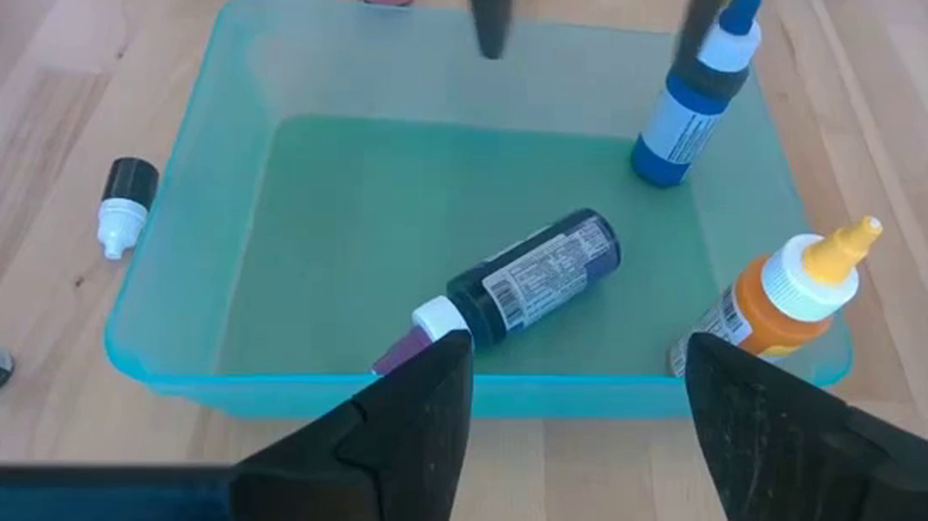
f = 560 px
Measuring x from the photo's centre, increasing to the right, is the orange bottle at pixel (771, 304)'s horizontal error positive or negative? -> Positive
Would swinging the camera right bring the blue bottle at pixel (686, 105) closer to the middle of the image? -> Yes
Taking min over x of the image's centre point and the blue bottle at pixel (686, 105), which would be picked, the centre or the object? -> The centre
